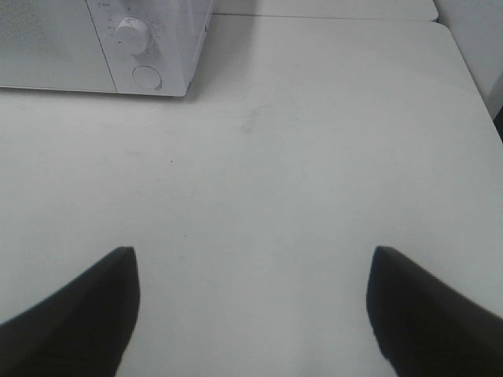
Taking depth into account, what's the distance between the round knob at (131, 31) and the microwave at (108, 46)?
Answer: 0.05 m
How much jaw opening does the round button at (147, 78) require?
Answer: 0.04 m
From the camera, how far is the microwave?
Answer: 0.47 m
